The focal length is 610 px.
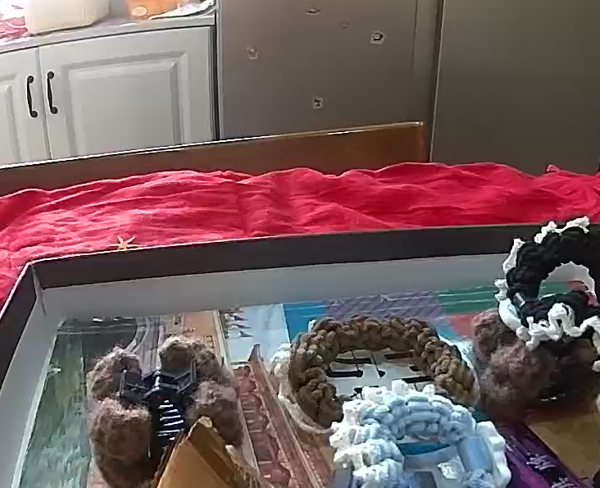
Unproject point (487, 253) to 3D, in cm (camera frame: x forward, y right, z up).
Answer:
(29.0, 9.1, -0.3)

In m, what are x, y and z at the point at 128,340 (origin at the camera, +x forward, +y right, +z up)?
(0.259, -0.076, -0.040)

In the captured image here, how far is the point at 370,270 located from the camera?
0.932 ft

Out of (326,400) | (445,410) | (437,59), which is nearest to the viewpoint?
(445,410)

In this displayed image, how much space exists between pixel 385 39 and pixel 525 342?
3.642ft

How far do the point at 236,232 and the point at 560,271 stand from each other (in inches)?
7.88

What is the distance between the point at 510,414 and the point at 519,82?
4.004ft

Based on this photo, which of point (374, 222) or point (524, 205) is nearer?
point (374, 222)

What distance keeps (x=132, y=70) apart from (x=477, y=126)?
2.847 feet

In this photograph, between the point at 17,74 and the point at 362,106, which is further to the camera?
the point at 17,74

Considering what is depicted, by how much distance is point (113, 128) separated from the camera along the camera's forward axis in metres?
1.562

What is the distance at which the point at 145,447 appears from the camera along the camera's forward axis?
0.591 ft

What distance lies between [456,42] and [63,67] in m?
0.971

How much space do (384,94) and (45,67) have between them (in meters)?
0.878

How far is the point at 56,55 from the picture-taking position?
1452 mm

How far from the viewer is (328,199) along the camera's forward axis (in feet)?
1.344

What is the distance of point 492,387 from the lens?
21.0 cm

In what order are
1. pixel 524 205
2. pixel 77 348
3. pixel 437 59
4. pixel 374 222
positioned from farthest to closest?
1. pixel 437 59
2. pixel 524 205
3. pixel 374 222
4. pixel 77 348

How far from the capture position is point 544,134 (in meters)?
1.332

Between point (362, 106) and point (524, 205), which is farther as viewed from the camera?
point (362, 106)

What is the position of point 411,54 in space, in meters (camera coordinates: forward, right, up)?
(1.226, 0.223, 0.402)

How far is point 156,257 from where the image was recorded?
0.890 ft

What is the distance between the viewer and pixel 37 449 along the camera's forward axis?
20.2 centimetres
